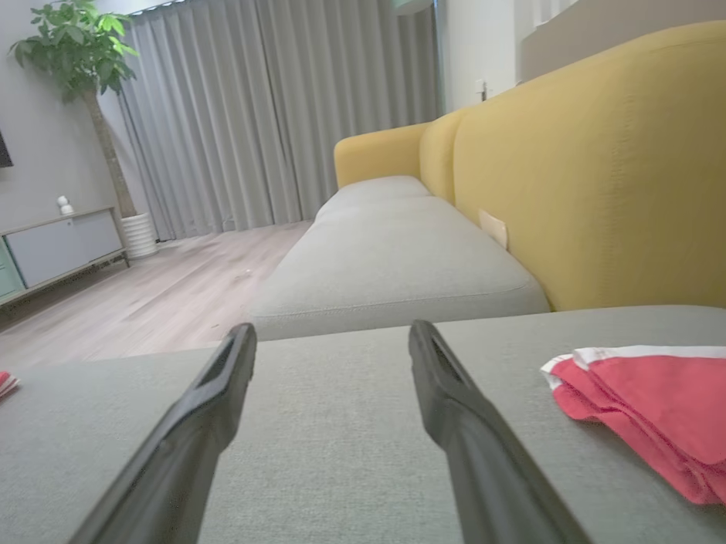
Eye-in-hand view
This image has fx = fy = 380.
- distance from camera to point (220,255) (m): 2.9
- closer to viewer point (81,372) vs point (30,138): point (81,372)
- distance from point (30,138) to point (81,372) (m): 3.1
